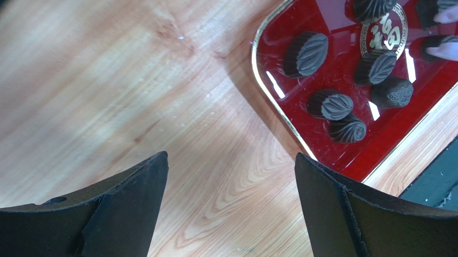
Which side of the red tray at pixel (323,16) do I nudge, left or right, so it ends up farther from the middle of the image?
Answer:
left
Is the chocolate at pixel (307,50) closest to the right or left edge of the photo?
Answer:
right
